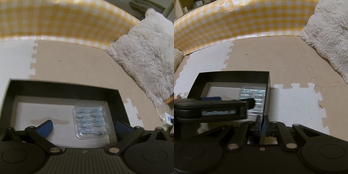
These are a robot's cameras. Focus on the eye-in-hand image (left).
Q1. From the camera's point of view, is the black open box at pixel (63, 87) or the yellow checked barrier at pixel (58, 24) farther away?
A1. The yellow checked barrier

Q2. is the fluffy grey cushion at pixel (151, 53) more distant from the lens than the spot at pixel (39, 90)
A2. Yes

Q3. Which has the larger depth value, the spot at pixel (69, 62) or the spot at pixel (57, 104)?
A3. The spot at pixel (69, 62)

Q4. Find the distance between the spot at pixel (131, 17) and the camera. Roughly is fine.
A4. 0.33 m

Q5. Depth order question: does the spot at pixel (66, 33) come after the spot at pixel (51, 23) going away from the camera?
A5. Yes

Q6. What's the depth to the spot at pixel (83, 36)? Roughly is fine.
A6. 0.39 m

